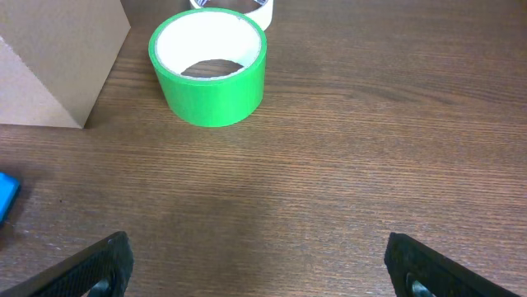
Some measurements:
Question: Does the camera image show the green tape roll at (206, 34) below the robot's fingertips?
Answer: no

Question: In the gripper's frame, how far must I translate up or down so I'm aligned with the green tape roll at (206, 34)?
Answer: up: 2.5 in

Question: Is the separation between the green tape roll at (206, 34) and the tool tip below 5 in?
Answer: no

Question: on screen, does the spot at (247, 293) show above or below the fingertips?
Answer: below

